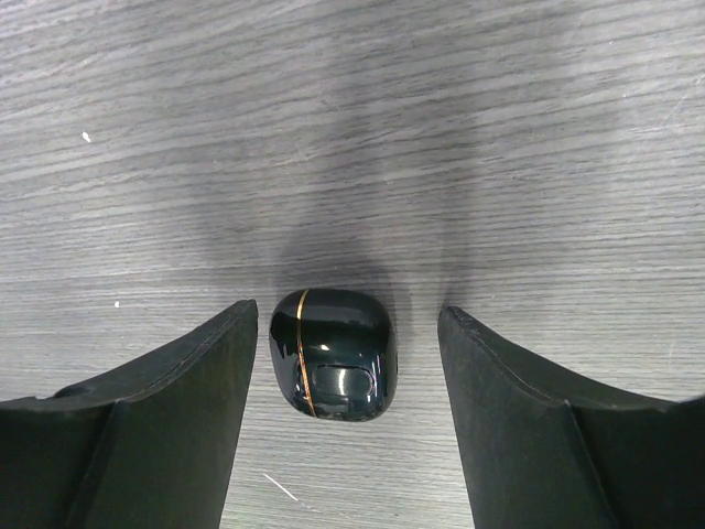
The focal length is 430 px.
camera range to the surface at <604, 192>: 12.0 cm
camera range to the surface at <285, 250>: 15.3 cm
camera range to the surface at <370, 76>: 11.9 cm
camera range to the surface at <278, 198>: 14.4 cm
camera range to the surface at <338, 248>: 14.8 cm
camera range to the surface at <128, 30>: 12.7 cm
